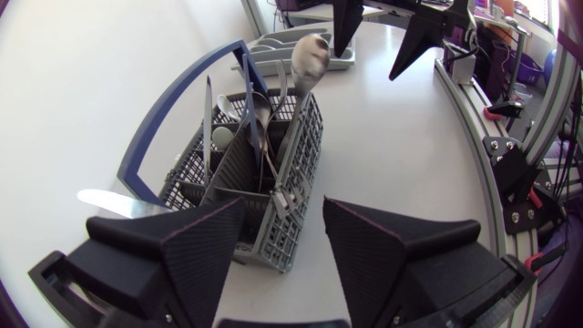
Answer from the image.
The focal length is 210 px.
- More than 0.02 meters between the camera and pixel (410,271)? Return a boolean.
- true
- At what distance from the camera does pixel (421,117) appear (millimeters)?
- Close to 323 millimeters.
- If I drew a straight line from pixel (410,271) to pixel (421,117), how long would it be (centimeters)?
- It's about 38.1 centimeters.
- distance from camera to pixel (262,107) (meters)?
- Depth: 0.258 meters.
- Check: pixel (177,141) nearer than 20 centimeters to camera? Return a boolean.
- false
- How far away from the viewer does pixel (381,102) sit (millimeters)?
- It's about 381 millimeters away.
